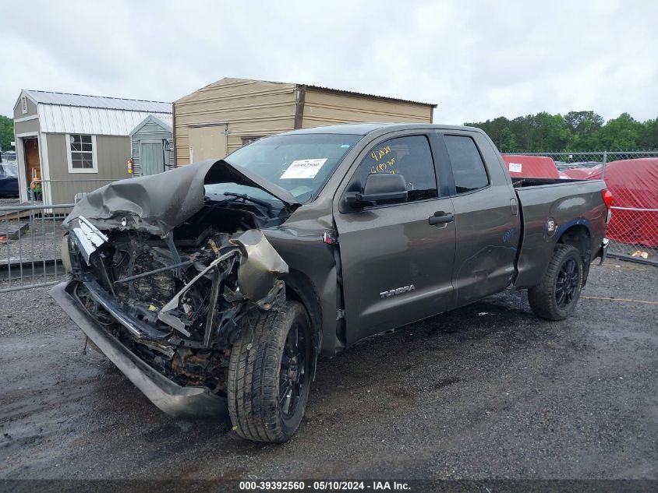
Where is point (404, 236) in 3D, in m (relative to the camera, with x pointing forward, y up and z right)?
(3.85, 0.07, 0.54)

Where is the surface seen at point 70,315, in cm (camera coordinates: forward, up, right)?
(341, -44, -165)

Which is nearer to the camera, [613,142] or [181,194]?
[181,194]

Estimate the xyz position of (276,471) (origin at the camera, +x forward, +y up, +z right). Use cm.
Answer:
(297, -125, -29)

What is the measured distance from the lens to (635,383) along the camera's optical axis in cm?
422

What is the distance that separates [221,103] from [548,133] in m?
41.3

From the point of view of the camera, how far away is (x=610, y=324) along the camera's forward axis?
5725 mm

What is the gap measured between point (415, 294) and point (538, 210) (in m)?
1.87

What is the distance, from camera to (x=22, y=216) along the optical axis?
37.5 ft

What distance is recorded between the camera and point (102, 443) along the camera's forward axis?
3.25 m

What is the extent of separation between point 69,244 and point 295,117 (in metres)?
7.97

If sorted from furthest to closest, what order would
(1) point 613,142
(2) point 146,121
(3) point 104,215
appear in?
(1) point 613,142 → (2) point 146,121 → (3) point 104,215

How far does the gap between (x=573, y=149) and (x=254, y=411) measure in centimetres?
5046

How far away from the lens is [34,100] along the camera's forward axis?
18961 millimetres

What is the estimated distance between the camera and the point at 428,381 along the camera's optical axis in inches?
165

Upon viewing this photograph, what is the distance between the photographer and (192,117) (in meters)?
14.4

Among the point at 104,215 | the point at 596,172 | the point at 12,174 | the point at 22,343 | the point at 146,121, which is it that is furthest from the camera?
the point at 12,174

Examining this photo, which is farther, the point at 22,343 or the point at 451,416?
the point at 22,343

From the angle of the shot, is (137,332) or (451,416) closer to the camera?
(137,332)

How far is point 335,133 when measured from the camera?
13.9 ft

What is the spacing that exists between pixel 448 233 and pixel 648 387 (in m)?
1.94

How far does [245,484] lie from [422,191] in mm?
2461

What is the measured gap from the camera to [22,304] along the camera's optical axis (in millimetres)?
6294
